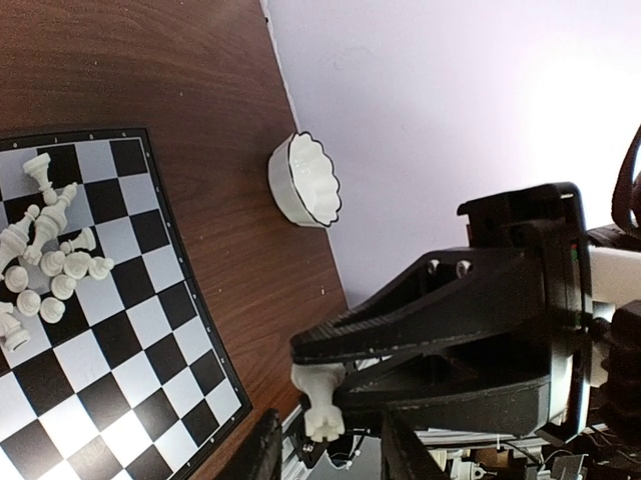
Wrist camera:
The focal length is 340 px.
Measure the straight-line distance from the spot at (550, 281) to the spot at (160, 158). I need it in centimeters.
31.2 cm

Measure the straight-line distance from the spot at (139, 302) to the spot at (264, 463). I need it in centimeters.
19.7 cm

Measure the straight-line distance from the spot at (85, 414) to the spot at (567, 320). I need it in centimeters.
25.6 cm

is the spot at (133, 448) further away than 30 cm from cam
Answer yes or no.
no

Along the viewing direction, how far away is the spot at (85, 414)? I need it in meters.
0.159 m

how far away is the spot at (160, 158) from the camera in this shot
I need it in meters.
0.282 m

